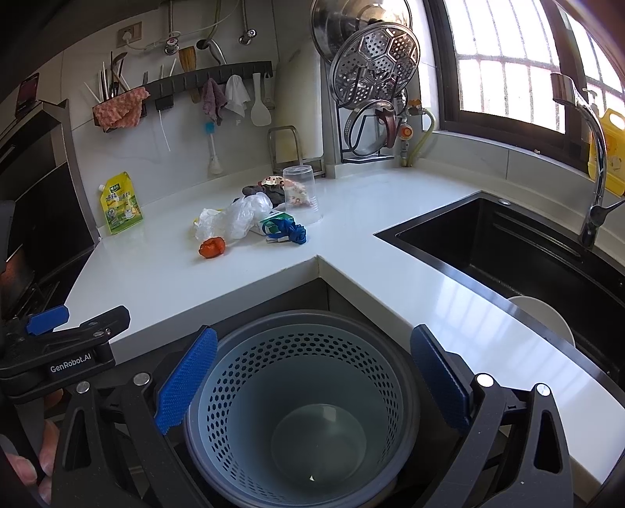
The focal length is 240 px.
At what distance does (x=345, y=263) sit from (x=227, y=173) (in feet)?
2.088

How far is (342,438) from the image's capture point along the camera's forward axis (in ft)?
1.241

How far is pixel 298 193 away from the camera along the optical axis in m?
0.384

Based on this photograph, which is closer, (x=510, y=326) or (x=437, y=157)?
(x=510, y=326)

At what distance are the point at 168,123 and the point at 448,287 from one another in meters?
0.834

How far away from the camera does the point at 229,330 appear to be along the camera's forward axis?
0.311 metres

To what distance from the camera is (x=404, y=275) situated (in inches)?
10.50

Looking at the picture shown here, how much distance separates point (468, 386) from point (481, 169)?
2.399 ft

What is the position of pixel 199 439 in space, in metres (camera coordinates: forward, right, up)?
(0.192, -0.128, -0.192)

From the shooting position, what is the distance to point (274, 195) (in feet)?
1.377

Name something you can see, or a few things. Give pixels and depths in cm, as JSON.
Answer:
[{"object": "perforated bin", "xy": [301, 403], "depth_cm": 43.4}]

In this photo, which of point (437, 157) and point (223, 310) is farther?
point (437, 157)

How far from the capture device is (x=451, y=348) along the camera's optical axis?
17.5 cm

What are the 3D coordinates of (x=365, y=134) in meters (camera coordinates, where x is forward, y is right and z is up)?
(0.622, 0.153, 0.389)

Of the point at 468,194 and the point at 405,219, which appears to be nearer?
the point at 405,219

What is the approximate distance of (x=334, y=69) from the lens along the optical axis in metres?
0.424

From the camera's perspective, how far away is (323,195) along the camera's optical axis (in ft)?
1.764

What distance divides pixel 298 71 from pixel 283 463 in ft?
3.110
